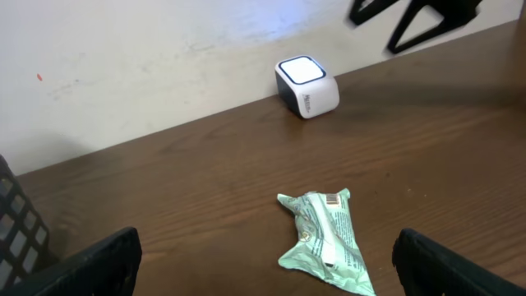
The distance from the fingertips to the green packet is 156 millimetres.
